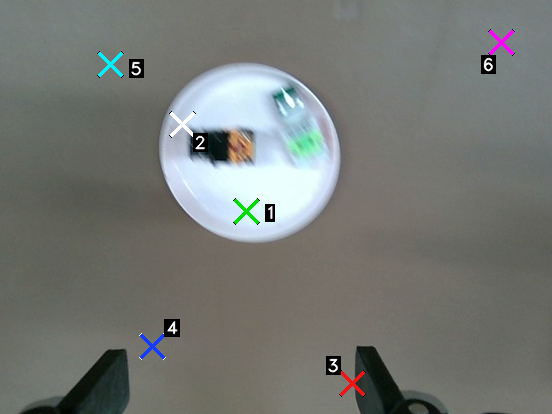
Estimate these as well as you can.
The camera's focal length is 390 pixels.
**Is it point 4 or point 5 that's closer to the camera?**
I'd say point 5.

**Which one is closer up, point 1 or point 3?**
I'd say point 1.

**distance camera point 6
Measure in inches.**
Depth: 15.0 inches.

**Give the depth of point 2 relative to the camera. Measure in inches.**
Its depth is about 16.0 inches.

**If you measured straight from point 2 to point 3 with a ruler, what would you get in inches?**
They're about 15.9 inches apart.

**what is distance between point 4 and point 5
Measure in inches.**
Looks like 13.9 inches.

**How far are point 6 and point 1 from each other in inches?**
They're about 12.2 inches apart.

